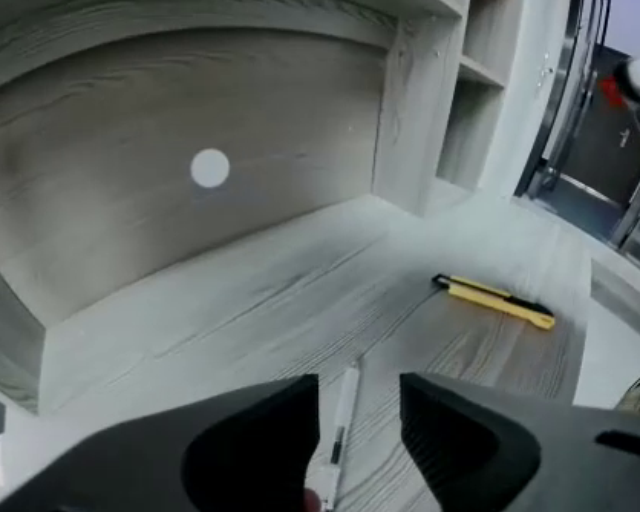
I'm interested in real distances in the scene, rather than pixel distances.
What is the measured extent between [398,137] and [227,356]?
42.0 cm

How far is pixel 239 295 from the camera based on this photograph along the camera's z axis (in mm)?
289

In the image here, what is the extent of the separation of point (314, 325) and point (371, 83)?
1.311 feet

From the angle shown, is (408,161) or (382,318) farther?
(408,161)

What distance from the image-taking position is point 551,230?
370mm

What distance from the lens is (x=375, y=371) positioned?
0.199m

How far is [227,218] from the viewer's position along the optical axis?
13.60 inches

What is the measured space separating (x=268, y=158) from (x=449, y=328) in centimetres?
33.2

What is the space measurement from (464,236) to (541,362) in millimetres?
247

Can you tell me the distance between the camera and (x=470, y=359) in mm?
185

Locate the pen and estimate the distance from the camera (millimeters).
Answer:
[340,436], 161 millimeters

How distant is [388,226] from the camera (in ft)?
1.300

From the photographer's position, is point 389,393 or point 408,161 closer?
point 389,393

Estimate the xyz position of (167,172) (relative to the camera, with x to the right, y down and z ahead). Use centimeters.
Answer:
(-19.2, -10.3, 26.2)

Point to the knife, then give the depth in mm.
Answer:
(495, 302), 222 mm

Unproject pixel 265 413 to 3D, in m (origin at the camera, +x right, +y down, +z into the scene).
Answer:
(-0.019, 0.050, 0.065)

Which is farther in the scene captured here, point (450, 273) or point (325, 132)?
point (325, 132)

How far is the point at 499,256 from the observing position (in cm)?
30.7

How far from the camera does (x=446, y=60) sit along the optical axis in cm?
24.3
